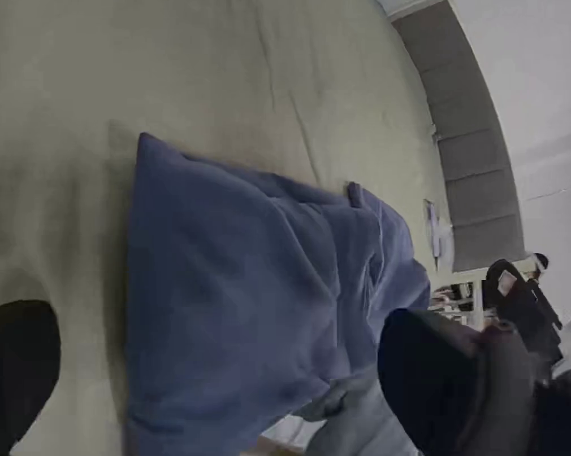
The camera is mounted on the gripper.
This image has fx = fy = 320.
Determine the additional camera distance of point (295, 85) over point (252, 119). Answer in a sentence.
Depth difference is 2.5 inches.
Determine the additional camera distance of point (108, 122) over point (1, 82). Answer in a sentence.
Depth difference is 1.6 inches.
Determine the additional camera distance of point (189, 135) over point (129, 406). Answer in a sentence.
Depth difference is 1.7 inches.
Estimate the distance between the camera and point (92, 133). Tell me briefly.
Approximately 4.4 inches.
What is the distance between point (295, 85) and point (108, 122), measured point to point? Tell me briefly.
Approximately 7.6 inches.
